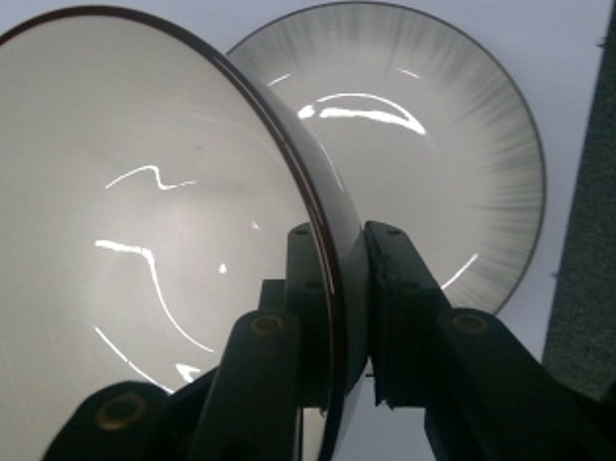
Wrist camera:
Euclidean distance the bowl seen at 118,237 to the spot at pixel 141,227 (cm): 1.1
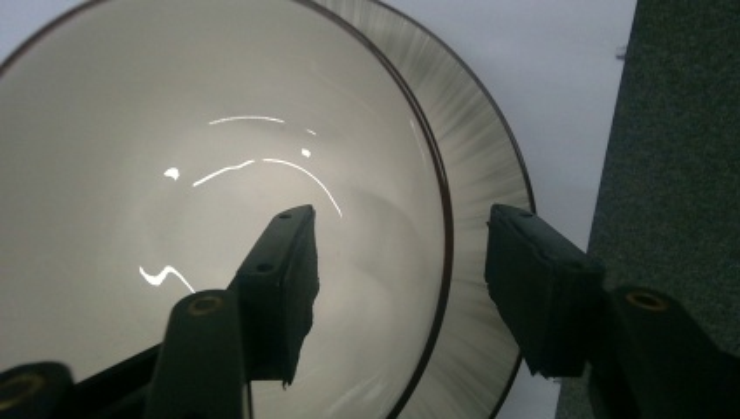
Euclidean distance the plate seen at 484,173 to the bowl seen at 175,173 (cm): 12.1
